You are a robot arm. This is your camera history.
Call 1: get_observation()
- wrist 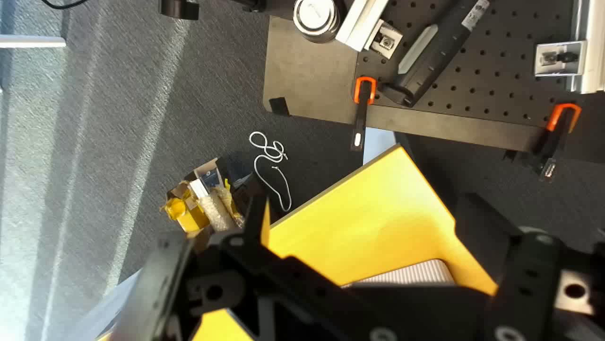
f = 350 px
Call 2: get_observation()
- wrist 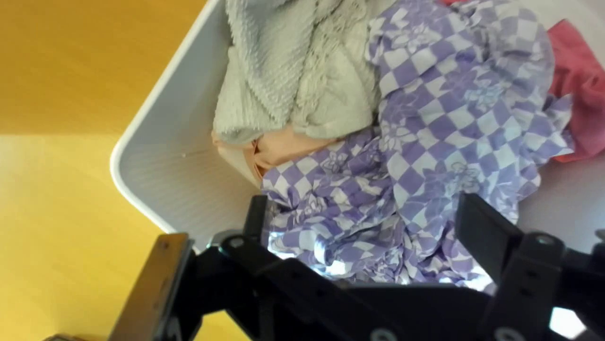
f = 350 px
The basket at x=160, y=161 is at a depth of 0.29 metres.
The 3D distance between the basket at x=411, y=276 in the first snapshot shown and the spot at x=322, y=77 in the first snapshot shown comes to 0.36 metres.
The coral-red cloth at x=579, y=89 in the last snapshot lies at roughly 0.28 metres from the camera.
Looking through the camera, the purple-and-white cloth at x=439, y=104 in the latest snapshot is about 0.25 metres away.
